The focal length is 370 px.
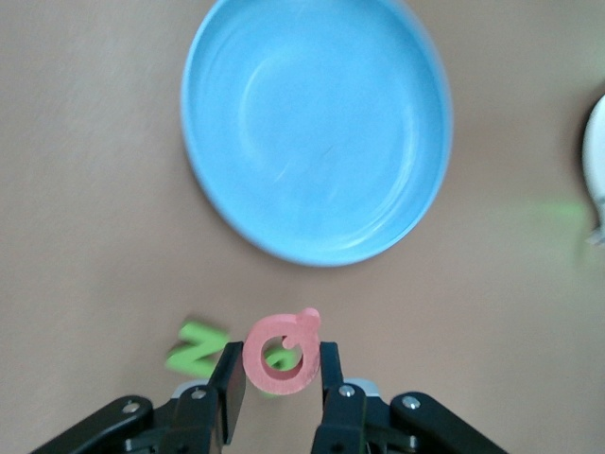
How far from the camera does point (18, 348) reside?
20.8 cm

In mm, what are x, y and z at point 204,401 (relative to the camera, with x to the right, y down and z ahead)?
(-31, 53, 112)

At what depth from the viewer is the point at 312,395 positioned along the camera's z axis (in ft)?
0.912

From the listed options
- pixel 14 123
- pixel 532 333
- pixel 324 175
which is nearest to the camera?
pixel 14 123

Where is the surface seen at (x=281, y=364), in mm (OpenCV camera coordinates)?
(-17, 97, 260)

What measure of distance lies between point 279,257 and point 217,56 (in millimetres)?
139

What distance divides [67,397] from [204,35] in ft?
0.758

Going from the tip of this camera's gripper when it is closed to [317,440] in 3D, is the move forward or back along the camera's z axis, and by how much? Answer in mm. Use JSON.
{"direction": "back", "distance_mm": 77}

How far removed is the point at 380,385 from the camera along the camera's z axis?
0.301 metres

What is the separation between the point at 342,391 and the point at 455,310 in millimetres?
245

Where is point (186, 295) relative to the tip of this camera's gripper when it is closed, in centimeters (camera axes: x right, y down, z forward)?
(-6.7, -1.6, 7.7)

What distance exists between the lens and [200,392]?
116mm

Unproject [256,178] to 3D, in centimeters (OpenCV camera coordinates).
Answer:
(-3.3, -3.4, 24.9)

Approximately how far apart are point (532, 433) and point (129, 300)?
0.413 metres

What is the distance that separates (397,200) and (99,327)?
0.735 ft

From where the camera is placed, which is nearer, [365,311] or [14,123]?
[14,123]

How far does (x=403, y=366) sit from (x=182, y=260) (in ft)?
0.662

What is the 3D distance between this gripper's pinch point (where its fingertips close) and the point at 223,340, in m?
0.091

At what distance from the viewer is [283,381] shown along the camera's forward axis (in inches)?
5.99

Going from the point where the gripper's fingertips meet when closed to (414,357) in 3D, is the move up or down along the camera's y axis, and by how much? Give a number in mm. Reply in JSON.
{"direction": "down", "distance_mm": 51}

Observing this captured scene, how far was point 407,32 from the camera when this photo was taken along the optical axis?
0.267 metres

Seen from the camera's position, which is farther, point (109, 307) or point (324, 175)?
point (324, 175)

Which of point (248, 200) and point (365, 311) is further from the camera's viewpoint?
point (365, 311)

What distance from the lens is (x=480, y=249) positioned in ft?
1.099

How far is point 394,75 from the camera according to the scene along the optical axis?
0.283 meters

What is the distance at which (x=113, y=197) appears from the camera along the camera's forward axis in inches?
8.75

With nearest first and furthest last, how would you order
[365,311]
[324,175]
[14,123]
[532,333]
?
[14,123] → [324,175] → [365,311] → [532,333]
